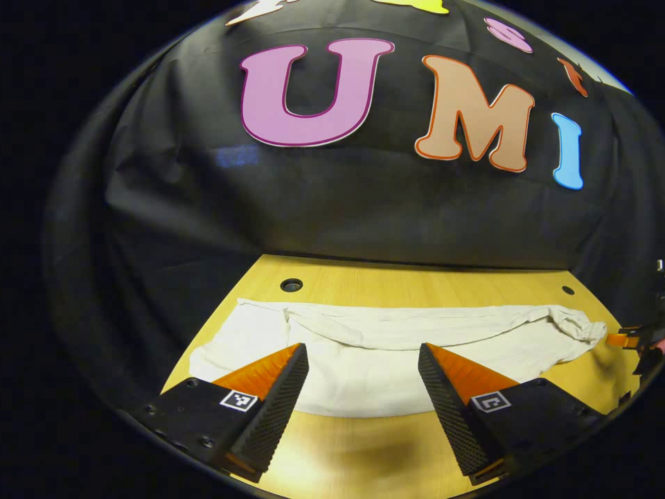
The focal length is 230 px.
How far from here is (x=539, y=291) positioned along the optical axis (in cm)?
26.8

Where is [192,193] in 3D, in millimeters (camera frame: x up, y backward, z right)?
(96, -279, -217)

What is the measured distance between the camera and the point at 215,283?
0.356 meters

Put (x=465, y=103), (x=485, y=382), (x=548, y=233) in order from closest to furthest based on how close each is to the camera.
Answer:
(x=485, y=382) → (x=465, y=103) → (x=548, y=233)

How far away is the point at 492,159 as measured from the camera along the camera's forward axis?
200 mm

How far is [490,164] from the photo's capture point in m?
0.204

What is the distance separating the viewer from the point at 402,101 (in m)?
0.179

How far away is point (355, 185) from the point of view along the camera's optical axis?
258mm

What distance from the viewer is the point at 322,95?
0.186 meters

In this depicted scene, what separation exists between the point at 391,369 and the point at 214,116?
0.405m

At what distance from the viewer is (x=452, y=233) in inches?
10.91

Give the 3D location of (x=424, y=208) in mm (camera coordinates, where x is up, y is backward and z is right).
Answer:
(61, -262, 116)

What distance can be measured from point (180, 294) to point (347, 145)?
0.386 metres

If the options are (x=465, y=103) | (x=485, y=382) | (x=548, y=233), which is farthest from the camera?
(x=548, y=233)

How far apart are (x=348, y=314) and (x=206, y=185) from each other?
0.285 metres

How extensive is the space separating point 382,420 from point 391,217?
273 millimetres

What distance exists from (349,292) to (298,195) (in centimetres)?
16.3

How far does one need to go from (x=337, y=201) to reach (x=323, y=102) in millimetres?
141

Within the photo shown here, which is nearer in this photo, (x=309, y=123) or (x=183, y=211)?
(x=309, y=123)

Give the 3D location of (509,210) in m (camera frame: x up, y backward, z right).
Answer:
(0.066, -0.236, 0.247)

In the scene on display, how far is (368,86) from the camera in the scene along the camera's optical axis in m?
0.172

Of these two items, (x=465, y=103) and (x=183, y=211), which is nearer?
(x=465, y=103)

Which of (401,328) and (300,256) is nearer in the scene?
(401,328)
